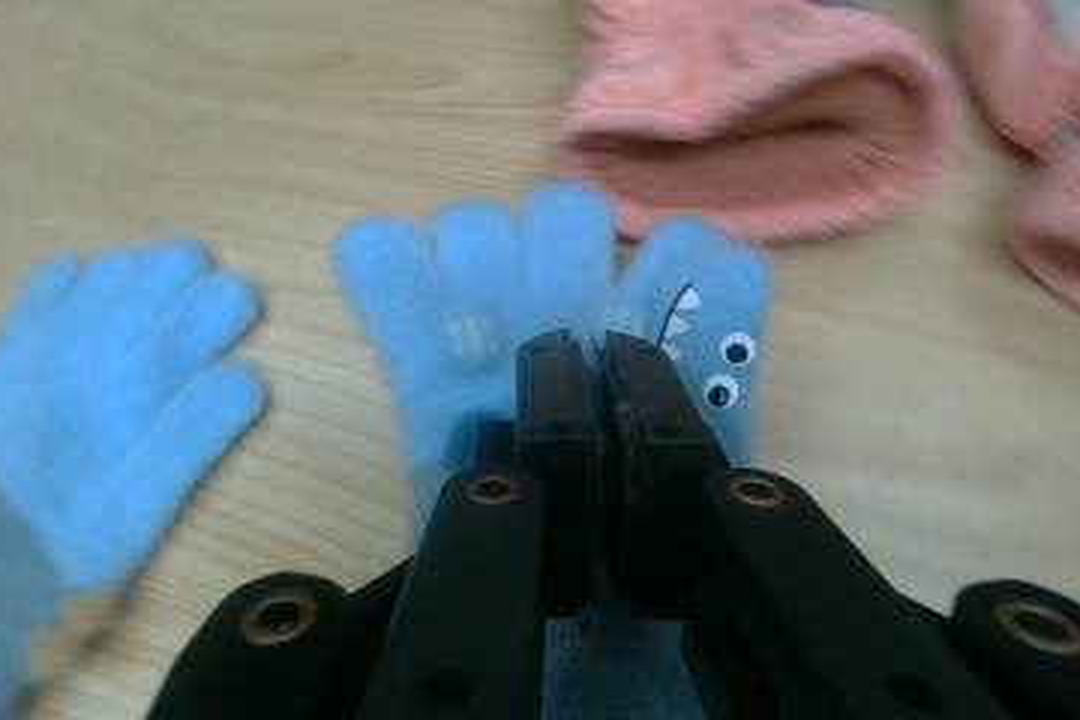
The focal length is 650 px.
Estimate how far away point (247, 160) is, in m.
0.217
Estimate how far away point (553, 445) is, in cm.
7.7
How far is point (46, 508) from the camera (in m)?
0.149
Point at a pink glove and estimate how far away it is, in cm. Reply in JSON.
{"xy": [757, 121], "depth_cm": 15.8}
